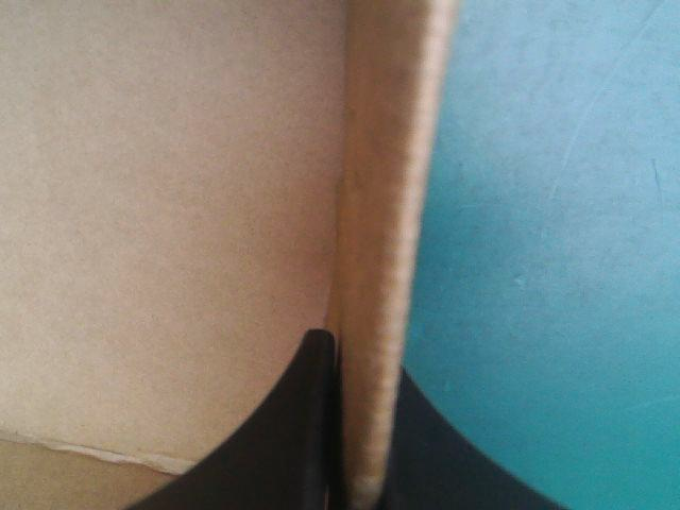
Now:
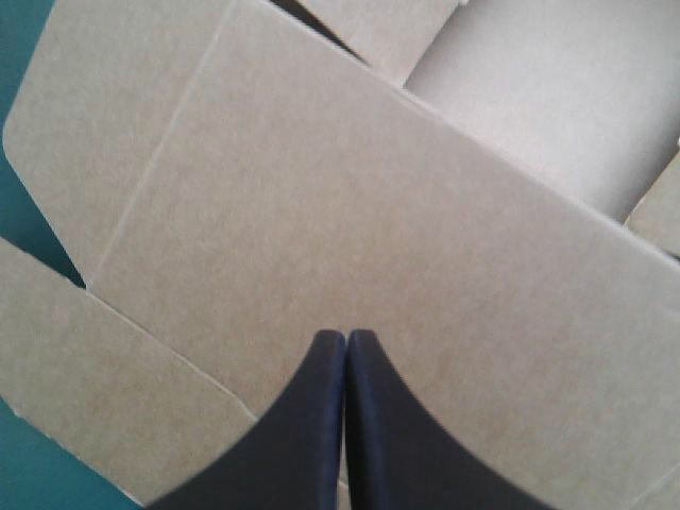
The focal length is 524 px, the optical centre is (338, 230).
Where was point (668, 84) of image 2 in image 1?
out of view
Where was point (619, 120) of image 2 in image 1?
out of view
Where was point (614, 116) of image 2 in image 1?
out of view
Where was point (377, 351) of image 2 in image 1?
on the gripper
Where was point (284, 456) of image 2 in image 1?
on the gripper
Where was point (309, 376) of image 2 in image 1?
on the gripper
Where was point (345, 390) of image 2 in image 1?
on the gripper
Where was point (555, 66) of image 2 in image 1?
out of view
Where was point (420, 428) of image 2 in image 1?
on the gripper
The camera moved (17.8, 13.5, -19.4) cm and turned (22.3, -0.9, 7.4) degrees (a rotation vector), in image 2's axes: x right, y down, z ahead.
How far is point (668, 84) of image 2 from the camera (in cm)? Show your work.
Same point in image 1: out of view, so can't triangulate
Estimated depth: about 31.1 cm
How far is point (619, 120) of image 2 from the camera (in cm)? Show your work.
Same point in image 1: out of view, so can't triangulate
Estimated depth: about 31.1 cm
